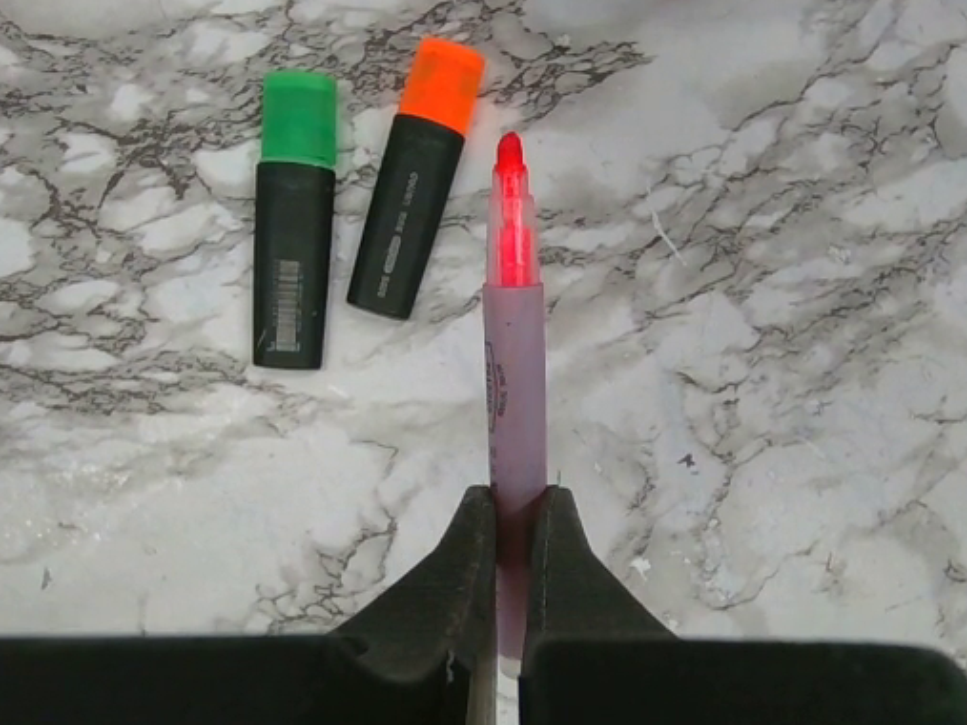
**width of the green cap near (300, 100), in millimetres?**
approximately 25 mm

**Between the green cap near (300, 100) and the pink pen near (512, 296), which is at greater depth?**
the green cap

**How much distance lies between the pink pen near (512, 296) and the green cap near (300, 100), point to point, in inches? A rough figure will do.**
approximately 7 in

